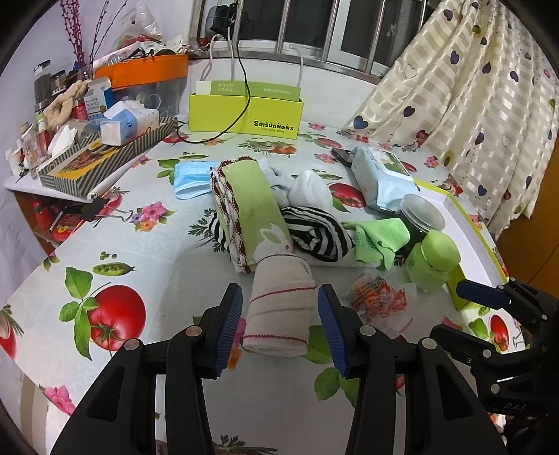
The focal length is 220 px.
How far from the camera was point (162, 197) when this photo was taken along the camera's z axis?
263 mm

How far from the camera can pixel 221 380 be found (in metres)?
0.13

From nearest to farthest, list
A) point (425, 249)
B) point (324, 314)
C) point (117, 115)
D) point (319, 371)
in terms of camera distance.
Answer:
point (324, 314) → point (319, 371) → point (425, 249) → point (117, 115)

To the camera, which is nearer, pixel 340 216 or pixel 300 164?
pixel 340 216

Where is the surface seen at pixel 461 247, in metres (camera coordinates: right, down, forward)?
(0.336, 0.023, 0.287)

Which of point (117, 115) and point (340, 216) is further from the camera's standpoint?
point (117, 115)

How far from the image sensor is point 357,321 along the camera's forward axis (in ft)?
0.28

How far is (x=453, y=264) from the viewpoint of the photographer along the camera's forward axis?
0.17 meters

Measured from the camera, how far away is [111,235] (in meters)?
0.20

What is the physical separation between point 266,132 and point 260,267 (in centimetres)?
41.1

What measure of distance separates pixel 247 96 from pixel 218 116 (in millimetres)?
83

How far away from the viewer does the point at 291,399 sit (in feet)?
0.41

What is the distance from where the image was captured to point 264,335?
12.5cm

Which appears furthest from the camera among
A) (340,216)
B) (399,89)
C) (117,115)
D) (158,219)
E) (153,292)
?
(399,89)

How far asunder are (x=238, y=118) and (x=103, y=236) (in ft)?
1.23

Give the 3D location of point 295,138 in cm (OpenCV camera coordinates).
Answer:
(4.3, -23.5, 48.6)

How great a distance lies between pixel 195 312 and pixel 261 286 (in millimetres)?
67

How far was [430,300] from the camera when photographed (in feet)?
0.66

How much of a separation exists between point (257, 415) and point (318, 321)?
96mm

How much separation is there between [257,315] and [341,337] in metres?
0.07

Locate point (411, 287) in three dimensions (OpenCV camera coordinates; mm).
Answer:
(128, 51, 174)

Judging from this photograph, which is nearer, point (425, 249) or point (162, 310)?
point (162, 310)

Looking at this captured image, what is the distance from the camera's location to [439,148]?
573mm
